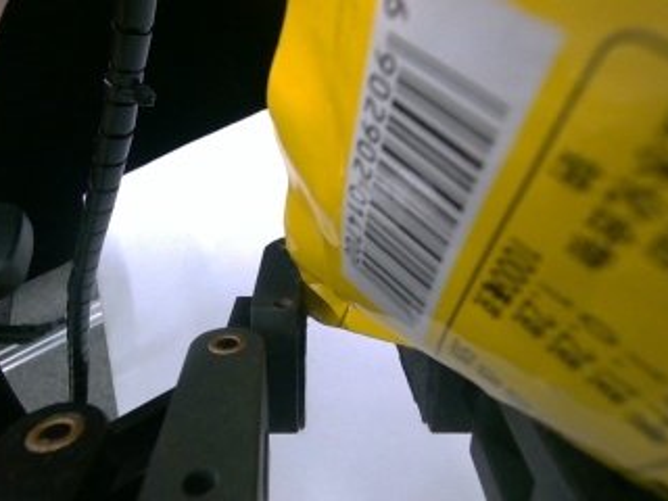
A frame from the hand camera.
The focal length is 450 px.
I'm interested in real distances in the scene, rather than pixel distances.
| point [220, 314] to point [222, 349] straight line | 0.211m |
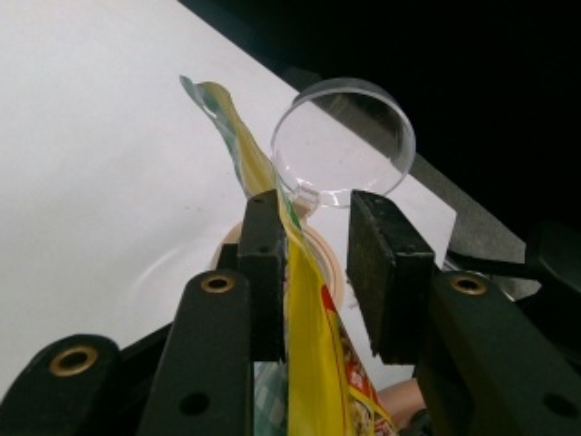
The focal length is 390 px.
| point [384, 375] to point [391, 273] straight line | 0.289m |
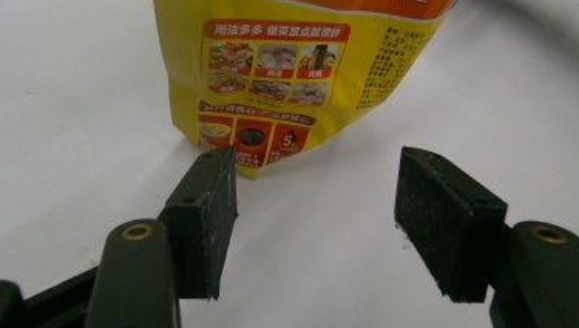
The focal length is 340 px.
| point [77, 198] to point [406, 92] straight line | 0.218m |
